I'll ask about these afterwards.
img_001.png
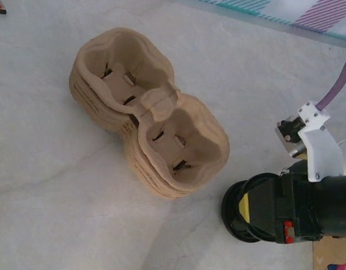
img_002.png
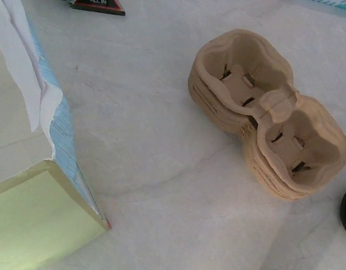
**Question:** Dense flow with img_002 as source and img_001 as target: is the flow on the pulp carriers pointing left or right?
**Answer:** left

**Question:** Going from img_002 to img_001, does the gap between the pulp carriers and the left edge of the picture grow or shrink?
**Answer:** shrink

